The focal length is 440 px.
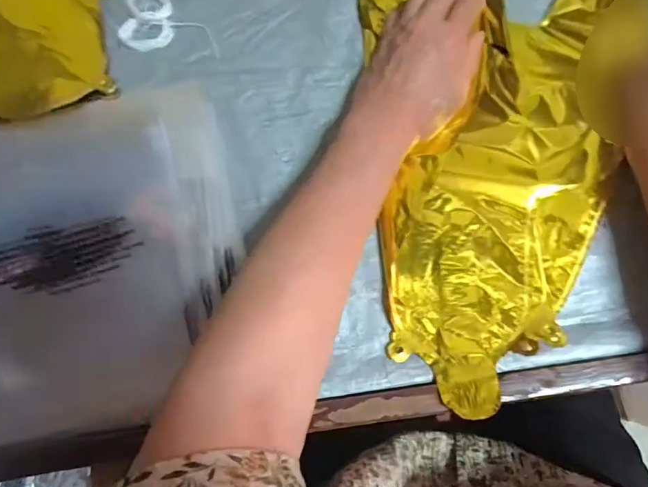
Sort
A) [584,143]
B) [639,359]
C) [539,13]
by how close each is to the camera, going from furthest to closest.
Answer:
[539,13]
[584,143]
[639,359]

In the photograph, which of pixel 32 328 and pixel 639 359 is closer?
pixel 639 359

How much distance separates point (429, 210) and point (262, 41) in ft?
0.705

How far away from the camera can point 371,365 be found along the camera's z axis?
32.7 cm

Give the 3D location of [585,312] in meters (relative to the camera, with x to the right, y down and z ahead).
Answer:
(0.201, 0.054, 0.331)

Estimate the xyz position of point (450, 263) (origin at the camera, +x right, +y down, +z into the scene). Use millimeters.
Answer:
(101, 17, 347)

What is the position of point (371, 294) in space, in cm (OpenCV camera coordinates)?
(3.8, 4.1, 34.7)

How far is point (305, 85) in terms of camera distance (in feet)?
1.299

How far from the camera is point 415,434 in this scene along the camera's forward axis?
35.5cm

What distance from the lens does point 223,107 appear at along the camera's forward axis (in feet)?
1.270

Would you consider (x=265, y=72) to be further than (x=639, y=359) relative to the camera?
Yes

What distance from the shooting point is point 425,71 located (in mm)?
341

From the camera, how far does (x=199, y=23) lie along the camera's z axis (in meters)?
0.409

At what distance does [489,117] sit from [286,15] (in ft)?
0.668

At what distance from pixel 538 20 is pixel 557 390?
1.025ft

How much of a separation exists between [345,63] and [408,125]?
0.327 ft

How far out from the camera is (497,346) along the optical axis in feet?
1.062

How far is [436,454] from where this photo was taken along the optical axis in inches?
13.75

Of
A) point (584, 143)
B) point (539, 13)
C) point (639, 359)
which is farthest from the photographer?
point (539, 13)

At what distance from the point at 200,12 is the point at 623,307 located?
1.429 ft

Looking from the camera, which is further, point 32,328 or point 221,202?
point 32,328

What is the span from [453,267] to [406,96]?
0.137 m

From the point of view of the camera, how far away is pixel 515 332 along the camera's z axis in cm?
32.8
